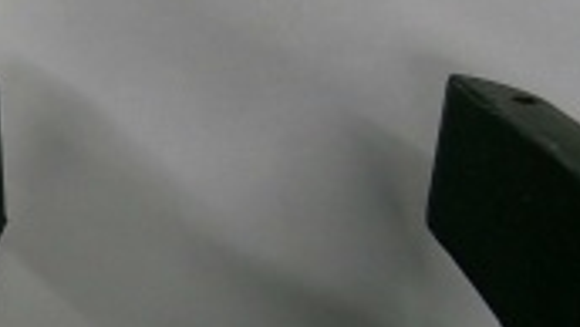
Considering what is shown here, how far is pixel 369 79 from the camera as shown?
0.396 feet

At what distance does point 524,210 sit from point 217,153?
0.048 meters

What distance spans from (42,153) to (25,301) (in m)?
0.023

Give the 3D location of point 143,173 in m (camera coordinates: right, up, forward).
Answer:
(-0.023, -0.002, 0.114)

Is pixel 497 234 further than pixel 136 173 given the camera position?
No

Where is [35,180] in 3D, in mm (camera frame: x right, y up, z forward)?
(-40, -3, 111)

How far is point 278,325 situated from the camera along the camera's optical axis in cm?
11.6

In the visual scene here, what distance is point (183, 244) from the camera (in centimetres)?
11.4

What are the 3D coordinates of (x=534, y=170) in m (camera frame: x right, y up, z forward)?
(0.025, 0.000, 0.082)

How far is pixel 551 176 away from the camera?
8.0 cm

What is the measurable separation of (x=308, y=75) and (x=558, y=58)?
0.132 feet

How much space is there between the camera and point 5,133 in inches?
4.34

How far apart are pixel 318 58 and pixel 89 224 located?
0.045 metres

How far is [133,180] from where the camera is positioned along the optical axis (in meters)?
0.113

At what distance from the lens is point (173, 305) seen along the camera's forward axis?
0.113 m

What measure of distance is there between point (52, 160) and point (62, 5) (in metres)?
0.025

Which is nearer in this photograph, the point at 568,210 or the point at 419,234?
the point at 568,210

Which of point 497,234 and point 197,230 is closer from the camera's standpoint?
point 497,234

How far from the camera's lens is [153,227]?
113 mm

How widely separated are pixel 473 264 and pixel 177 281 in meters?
0.044

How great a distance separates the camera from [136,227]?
0.113m
